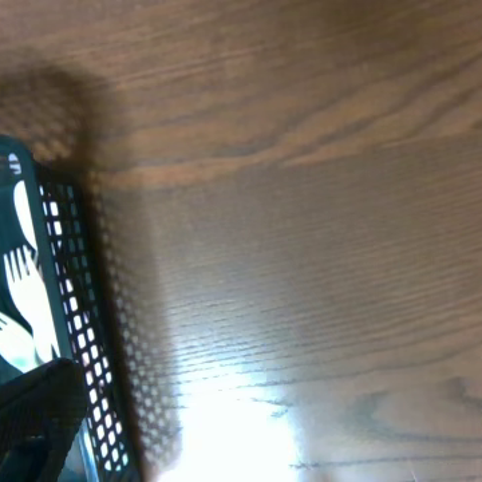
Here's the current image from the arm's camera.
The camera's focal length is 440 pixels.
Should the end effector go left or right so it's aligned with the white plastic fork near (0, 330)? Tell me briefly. From what I can see, left.
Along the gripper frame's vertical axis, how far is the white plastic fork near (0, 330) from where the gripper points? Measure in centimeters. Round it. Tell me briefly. Shift 12 cm down.
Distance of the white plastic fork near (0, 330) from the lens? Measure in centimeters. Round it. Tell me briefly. It's roughly 31 cm from the lens.
